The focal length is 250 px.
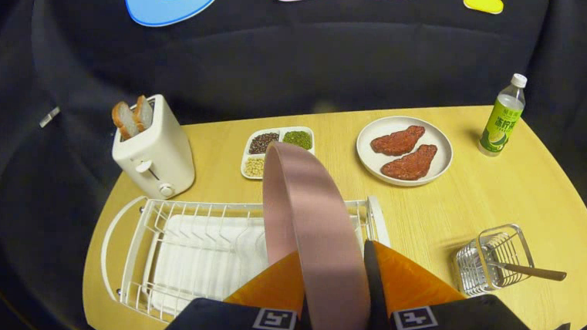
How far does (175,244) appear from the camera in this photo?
405mm

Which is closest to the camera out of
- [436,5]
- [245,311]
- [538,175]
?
[245,311]

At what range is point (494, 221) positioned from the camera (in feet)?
1.119

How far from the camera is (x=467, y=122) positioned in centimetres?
53.4

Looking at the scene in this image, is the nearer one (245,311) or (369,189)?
(245,311)

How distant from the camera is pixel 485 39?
493mm

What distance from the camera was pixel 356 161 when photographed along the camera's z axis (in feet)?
1.654

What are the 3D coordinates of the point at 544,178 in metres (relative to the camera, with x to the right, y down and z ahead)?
(0.554, 0.055, 0.360)

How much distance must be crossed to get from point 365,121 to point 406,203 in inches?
10.70

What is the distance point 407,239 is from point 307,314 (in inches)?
13.65

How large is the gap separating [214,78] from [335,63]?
0.321 meters

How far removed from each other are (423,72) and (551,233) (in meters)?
0.587

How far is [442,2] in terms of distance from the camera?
427mm

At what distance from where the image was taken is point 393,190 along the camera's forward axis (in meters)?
0.439

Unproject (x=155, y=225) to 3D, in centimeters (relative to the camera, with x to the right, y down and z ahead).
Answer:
(-27.5, 13.8, 42.9)

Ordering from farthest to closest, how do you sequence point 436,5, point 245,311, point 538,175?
point 436,5 > point 538,175 > point 245,311

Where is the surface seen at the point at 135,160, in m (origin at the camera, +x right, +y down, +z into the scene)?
(-0.287, -0.001, 0.389)

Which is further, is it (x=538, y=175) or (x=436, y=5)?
(x=436, y=5)

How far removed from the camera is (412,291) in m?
0.082

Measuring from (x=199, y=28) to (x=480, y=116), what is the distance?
0.785 metres

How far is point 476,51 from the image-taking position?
52.8cm

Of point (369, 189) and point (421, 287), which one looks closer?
point (421, 287)

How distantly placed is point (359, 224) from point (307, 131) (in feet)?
0.934
